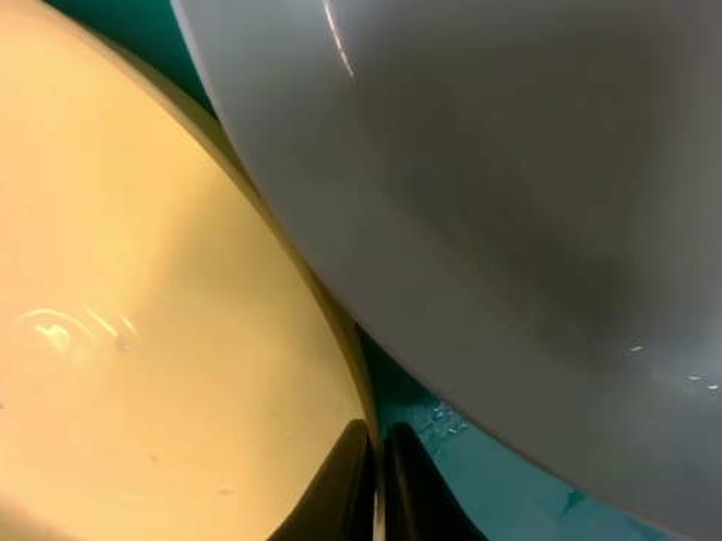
what depth is the cyan plate @ (x=576, y=211) at 8.1 cm
what depth is point (x=447, y=406) at 10.5 cm
what depth is point (x=151, y=235) at 11.2 cm
what depth is point (x=256, y=178) at 9.5 cm
what depth is point (x=569, y=362) at 9.2 cm
